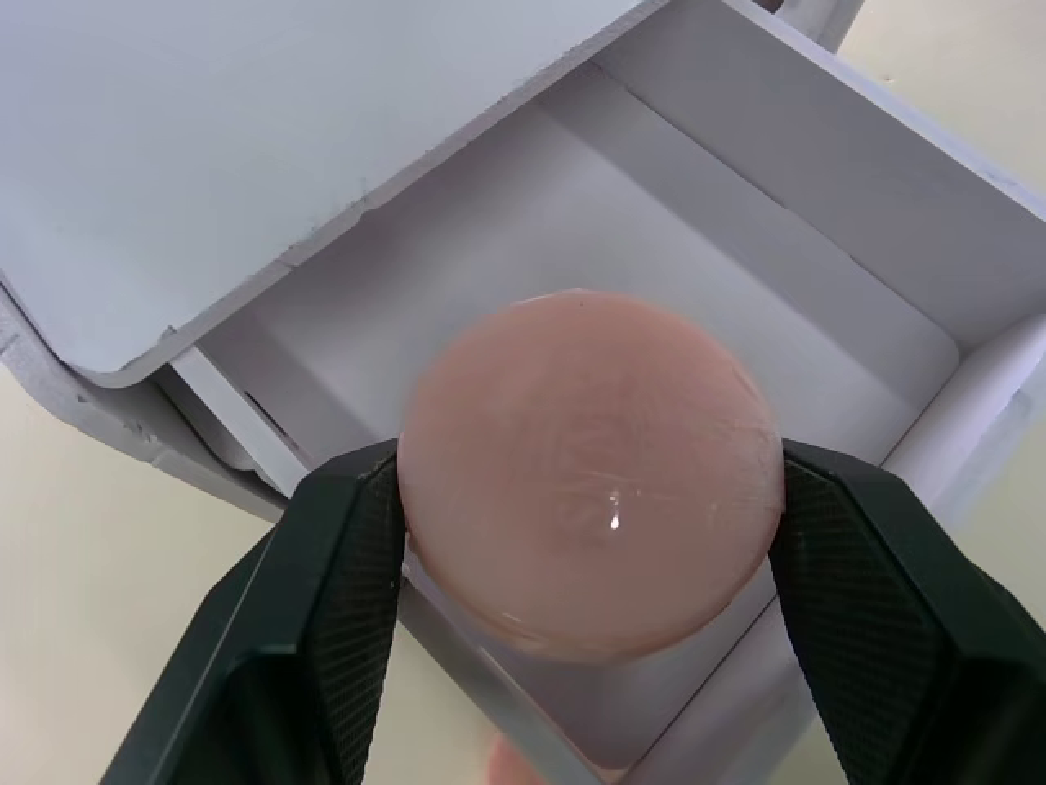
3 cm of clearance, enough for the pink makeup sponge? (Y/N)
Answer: N.
